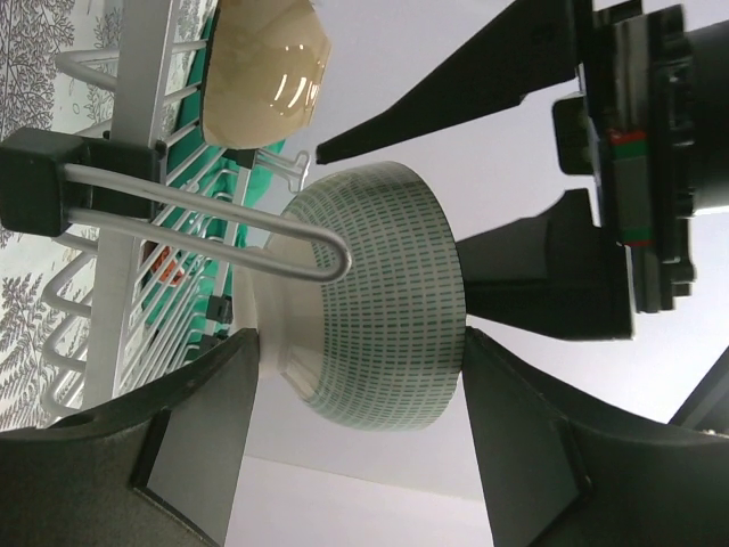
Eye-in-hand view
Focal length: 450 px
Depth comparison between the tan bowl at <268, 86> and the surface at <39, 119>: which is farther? tan bowl at <268, 86>
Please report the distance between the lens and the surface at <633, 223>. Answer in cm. 12.2
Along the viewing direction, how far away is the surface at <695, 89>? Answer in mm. 121
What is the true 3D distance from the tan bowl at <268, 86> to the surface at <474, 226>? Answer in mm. 491
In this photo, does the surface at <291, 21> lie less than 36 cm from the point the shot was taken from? yes
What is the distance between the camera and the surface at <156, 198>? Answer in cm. 10.2
